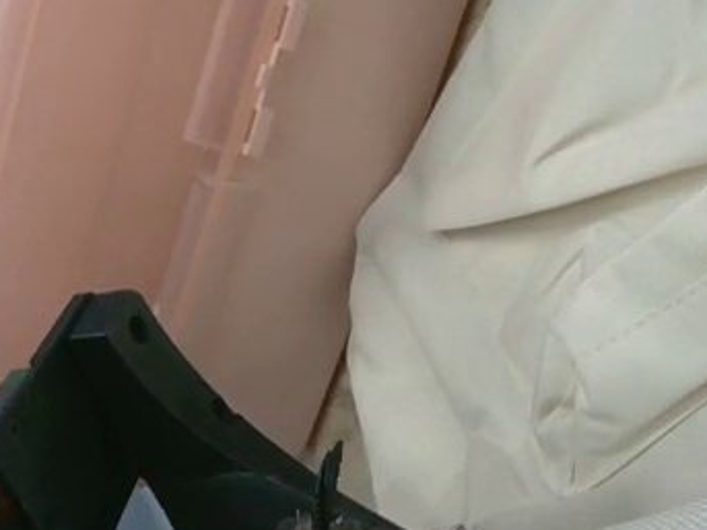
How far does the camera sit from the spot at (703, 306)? 10.6 inches.
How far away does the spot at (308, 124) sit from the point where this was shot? 15.9 inches.
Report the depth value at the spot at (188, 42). 14.6 inches.
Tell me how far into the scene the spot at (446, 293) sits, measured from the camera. 15.7 inches.
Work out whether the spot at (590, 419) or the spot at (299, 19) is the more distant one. The spot at (299, 19).
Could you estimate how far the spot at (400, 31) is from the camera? 16.5 inches.
